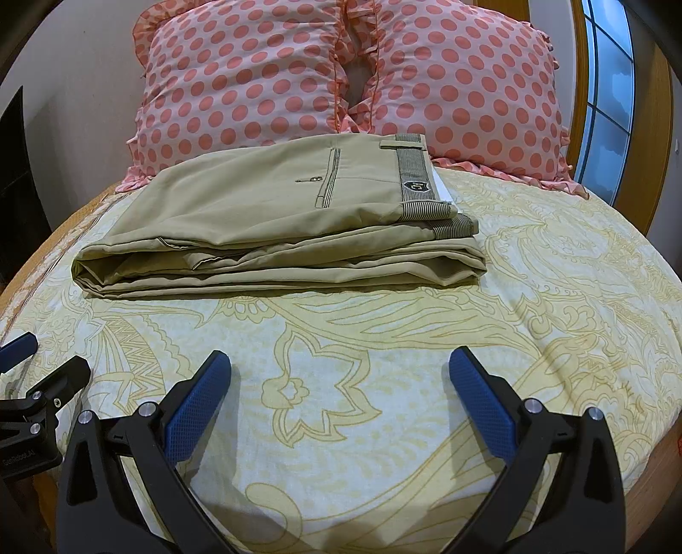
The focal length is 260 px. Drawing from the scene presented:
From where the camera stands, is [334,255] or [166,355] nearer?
[166,355]

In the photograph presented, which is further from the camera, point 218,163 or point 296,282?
point 218,163

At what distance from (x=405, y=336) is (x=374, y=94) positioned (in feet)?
1.428

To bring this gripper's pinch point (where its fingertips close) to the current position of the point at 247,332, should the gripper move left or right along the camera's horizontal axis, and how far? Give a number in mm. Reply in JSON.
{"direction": "left", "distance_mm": 50}

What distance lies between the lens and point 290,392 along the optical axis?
10.5cm

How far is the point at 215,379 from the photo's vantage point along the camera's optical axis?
0.092 metres

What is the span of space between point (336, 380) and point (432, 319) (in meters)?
0.061

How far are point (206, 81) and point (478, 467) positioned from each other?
0.561m

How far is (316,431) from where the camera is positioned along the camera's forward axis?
92 millimetres

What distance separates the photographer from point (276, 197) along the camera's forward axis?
0.650 feet

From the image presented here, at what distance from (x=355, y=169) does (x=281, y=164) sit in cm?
7.8

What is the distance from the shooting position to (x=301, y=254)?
153mm

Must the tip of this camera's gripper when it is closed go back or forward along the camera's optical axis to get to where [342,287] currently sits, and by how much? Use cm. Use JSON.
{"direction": "forward", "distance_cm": 2.5}

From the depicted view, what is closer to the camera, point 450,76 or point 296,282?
point 296,282

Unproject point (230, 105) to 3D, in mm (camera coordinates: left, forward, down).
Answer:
(182, 337, -286)

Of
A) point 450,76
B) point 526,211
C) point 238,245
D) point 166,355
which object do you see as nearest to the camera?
point 166,355

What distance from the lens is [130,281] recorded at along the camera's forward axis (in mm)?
150

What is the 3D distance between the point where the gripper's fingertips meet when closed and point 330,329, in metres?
0.012

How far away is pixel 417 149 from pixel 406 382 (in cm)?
25.4

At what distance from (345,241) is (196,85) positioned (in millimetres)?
440

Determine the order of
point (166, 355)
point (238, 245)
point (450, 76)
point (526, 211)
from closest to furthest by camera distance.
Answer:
1. point (166, 355)
2. point (238, 245)
3. point (526, 211)
4. point (450, 76)

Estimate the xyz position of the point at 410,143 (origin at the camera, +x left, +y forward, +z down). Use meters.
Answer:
(-0.081, 0.269, -0.157)

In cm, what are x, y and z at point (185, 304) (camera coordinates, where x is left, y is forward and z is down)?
(9.8, 14.4, 1.7)

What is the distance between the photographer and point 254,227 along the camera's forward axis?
153mm

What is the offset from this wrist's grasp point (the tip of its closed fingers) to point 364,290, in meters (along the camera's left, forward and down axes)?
(-0.012, 0.023, -0.030)

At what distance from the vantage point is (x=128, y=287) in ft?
0.481

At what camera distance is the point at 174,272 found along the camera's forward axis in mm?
150
